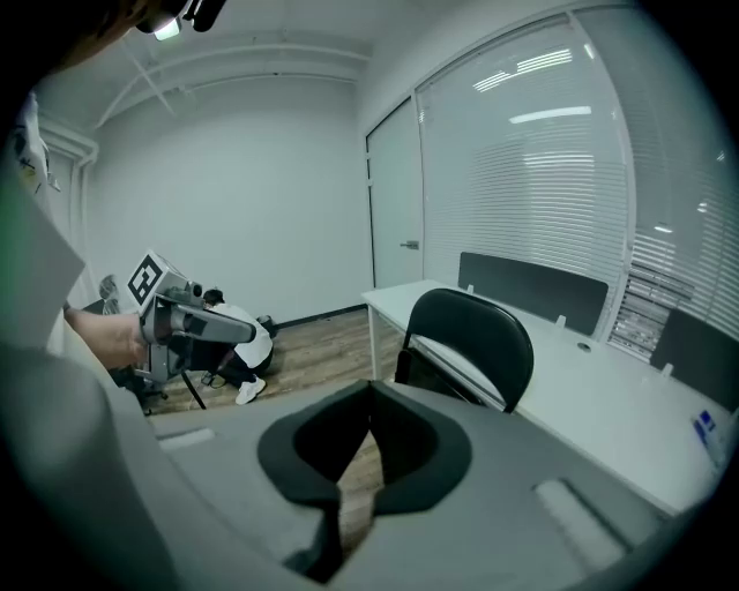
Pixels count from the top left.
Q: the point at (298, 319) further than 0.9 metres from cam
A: yes
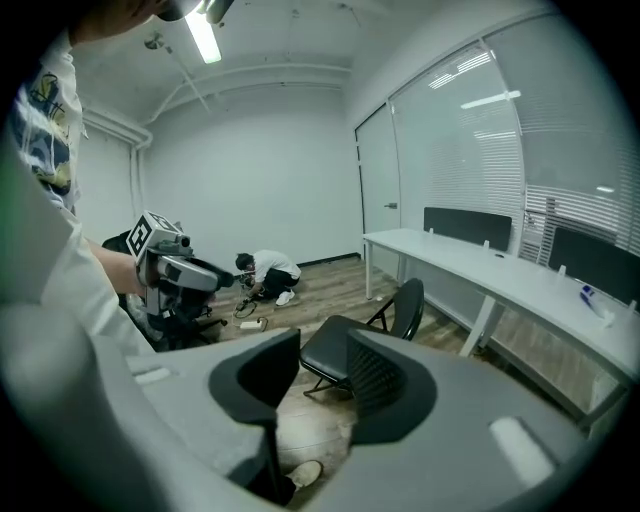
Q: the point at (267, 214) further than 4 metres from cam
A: no
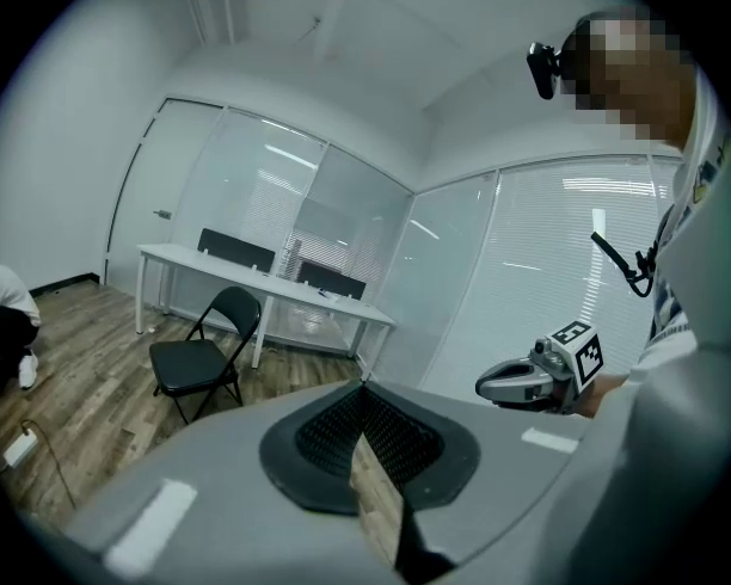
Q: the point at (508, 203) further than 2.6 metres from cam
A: no
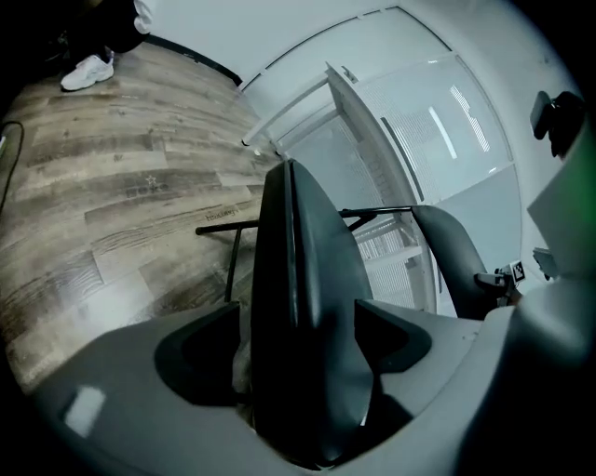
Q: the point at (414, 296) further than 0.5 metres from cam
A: yes
